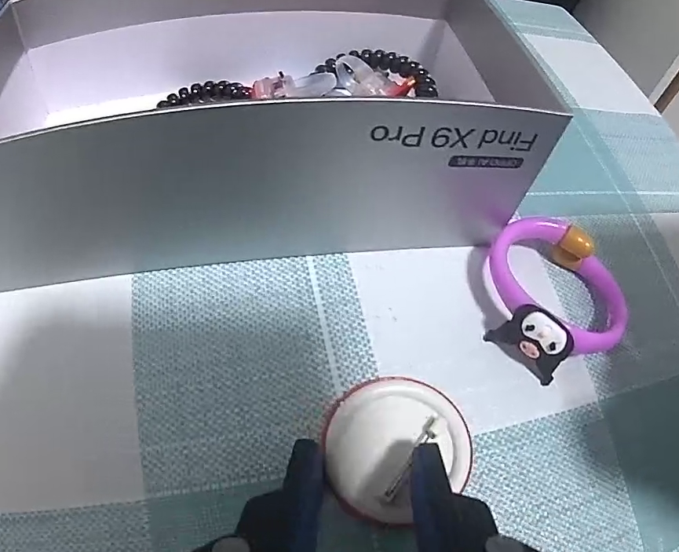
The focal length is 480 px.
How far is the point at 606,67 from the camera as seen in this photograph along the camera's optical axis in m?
0.258

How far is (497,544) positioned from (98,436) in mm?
106

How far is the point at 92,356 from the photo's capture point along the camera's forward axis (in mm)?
130

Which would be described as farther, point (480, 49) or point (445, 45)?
point (445, 45)

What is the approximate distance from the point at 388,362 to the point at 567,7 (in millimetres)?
470

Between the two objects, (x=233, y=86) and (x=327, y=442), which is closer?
(x=327, y=442)

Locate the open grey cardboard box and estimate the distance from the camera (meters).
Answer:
(224, 191), 0.123 meters

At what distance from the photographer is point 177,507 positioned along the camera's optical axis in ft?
0.362

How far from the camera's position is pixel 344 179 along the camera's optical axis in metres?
0.127

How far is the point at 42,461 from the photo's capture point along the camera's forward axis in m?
0.111

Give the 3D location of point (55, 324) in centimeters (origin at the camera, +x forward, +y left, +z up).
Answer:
(13.4, 9.0, -1.3)

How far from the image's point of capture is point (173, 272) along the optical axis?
0.485 ft

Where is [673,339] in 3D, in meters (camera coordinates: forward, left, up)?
(0.154, -0.129, -0.021)

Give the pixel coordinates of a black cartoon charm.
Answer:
[553,297]

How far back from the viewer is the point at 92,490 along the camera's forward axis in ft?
0.358

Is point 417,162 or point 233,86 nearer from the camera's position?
point 417,162

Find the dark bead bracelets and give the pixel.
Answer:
[405,65]

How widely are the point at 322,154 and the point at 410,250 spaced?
5.6 centimetres

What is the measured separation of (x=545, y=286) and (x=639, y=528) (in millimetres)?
90

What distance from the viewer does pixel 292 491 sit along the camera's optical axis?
90 mm

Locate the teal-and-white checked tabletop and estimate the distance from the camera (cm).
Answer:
(51, 396), 12.1 cm
